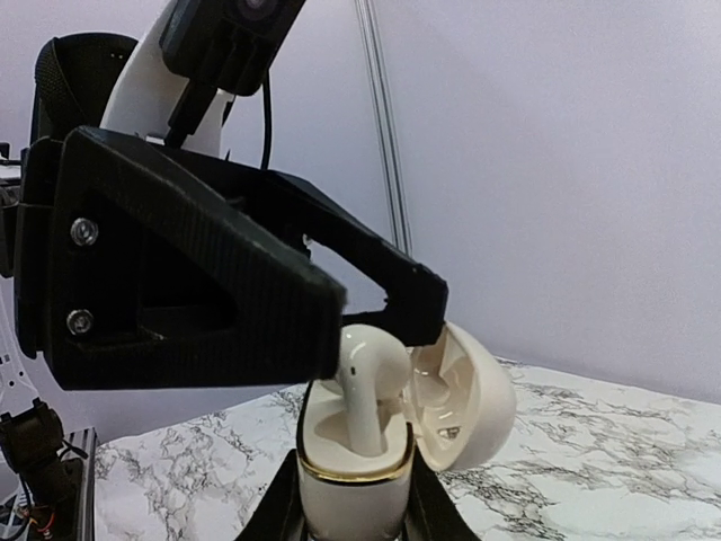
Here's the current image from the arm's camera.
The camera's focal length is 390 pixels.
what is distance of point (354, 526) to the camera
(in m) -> Roughly 0.061 meters from the viewpoint.
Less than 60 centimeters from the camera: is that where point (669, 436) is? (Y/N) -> Y
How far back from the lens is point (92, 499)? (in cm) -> Looks like 36.7 centimeters.
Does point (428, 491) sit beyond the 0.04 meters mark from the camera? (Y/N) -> Y
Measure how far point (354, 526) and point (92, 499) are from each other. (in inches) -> 20.5 inches
